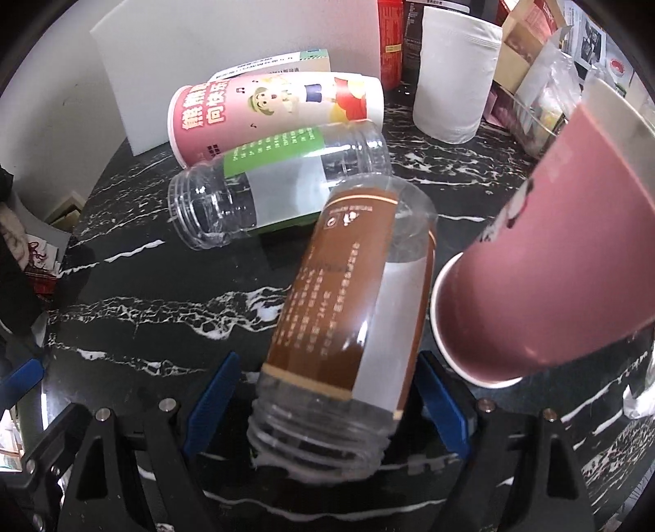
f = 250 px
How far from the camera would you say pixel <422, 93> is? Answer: Approx. 17.2 centimeters.
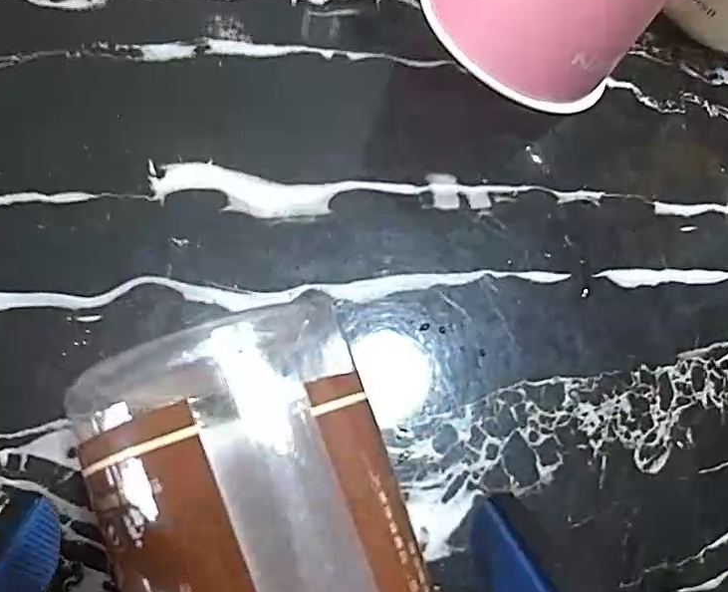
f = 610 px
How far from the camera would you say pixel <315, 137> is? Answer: Approx. 18.8 centimeters.
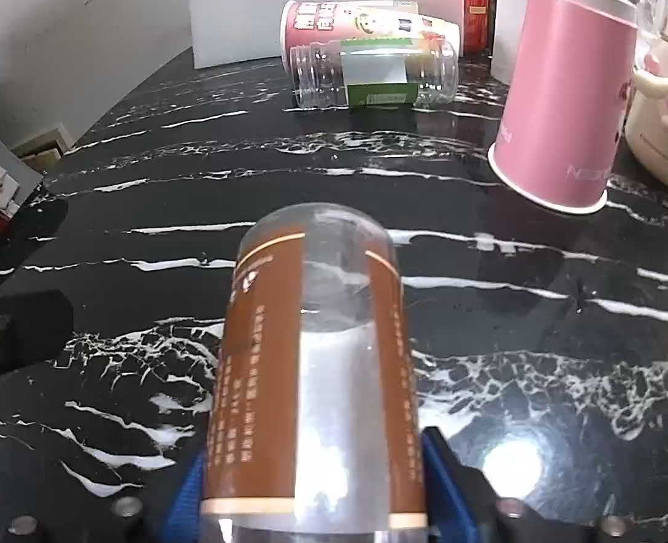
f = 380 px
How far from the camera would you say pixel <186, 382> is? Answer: Approx. 14.9 centimeters.
